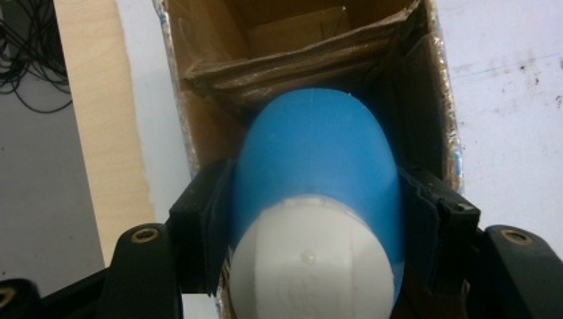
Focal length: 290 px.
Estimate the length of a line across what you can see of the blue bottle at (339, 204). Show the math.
Real size: about 4.8 cm
Endpoints: (234, 204), (400, 204)
Size in the image = 400 - 234 = 166 px
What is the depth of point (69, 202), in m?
1.052
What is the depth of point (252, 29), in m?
0.272
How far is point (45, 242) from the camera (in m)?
1.070
